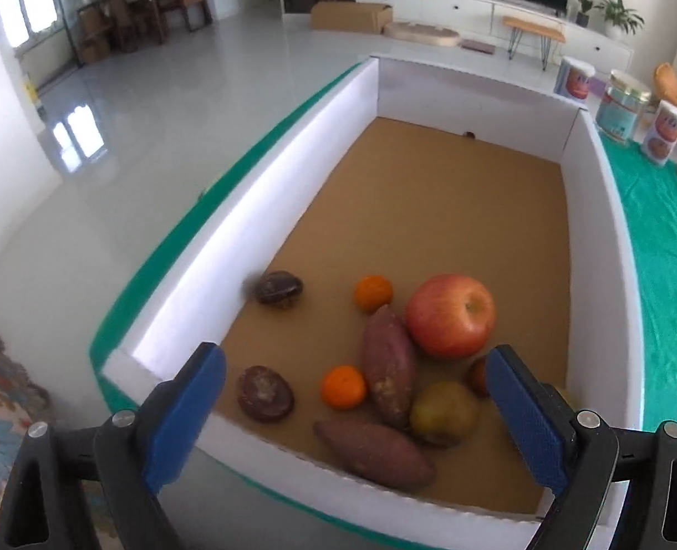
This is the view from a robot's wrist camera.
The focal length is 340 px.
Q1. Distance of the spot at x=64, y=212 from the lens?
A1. 1.29 m

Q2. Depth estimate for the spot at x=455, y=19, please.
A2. 2.06 m

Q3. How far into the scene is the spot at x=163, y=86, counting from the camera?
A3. 2.01 m

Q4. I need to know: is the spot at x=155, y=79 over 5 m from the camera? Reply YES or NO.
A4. NO

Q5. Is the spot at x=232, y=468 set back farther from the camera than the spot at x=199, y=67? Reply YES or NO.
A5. NO

